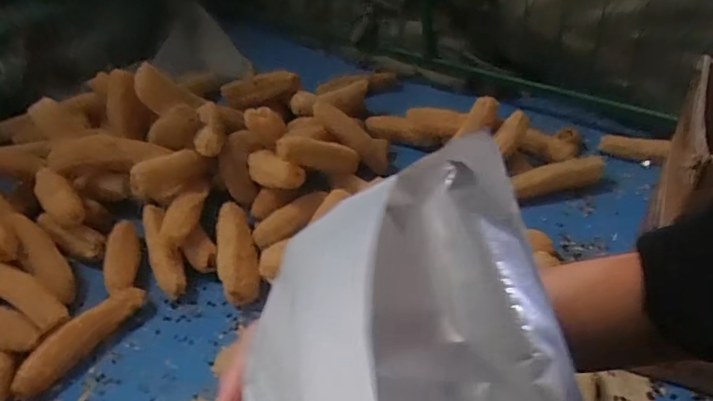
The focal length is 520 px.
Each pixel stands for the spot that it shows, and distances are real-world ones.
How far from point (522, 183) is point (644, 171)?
12.55 inches

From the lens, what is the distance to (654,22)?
1.154m

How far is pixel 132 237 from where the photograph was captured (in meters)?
1.217

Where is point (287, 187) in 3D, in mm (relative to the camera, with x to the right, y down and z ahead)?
(-150, -26, 1177)

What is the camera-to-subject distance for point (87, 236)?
3.857ft

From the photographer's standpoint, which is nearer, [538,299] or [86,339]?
[538,299]

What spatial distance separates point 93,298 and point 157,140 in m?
0.395

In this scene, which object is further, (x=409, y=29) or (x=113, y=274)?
(x=409, y=29)

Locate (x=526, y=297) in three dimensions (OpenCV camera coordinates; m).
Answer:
(0.070, 0.040, 0.207)

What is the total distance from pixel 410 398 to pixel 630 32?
4.151 ft

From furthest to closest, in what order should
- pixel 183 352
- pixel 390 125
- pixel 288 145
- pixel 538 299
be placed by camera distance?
pixel 390 125 > pixel 288 145 > pixel 183 352 > pixel 538 299

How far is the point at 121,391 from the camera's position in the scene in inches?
37.48

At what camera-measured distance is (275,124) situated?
1.234 metres

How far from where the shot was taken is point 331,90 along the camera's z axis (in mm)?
1571

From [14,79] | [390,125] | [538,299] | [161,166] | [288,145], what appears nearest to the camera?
[538,299]

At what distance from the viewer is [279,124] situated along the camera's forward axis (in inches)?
48.90

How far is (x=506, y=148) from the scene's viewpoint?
1.281m

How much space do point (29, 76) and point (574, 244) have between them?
5.424 feet

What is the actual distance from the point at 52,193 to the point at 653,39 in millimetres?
1411

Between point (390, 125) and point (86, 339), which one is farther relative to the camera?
point (390, 125)

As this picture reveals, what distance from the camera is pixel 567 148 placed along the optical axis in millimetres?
1333

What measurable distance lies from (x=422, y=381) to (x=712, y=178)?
55.1 centimetres

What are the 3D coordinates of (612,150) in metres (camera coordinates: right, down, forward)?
(0.647, -0.127, 1.279)
